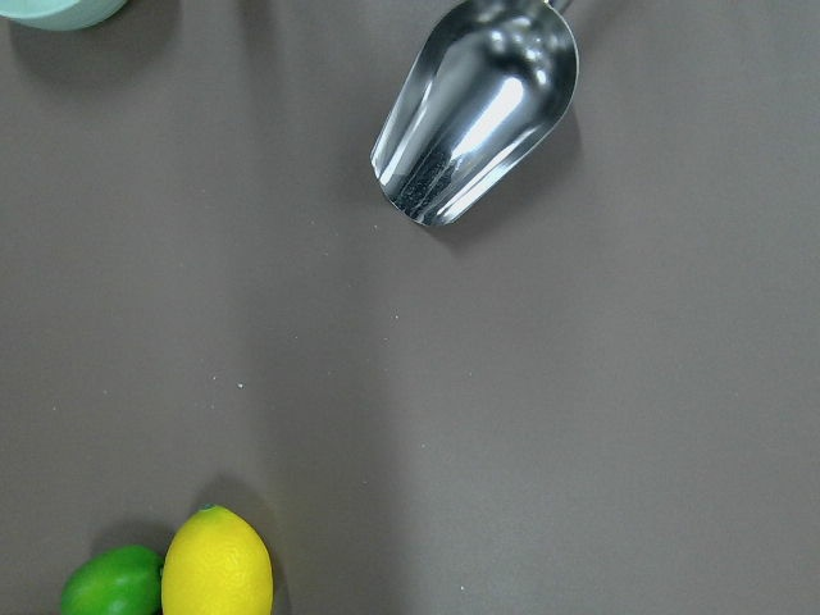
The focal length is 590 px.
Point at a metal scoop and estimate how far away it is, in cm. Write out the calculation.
Location: (478, 115)
Edge pixels: (413, 65), (543, 140)
Size in pixels = sqrt((543 - 413)^2 + (140 - 65)^2) = 150 px
Actual size ≈ 9.5 cm
Depth = focal length * actual size / size in pixels = 590 * 9.5 / 150 = 37.4 cm
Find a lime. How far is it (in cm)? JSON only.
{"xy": [113, 584], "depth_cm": 36.9}
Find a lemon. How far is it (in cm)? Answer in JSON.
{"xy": [218, 561], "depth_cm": 35.4}
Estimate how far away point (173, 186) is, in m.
0.42
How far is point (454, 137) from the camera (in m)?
0.38
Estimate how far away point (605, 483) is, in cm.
38.3
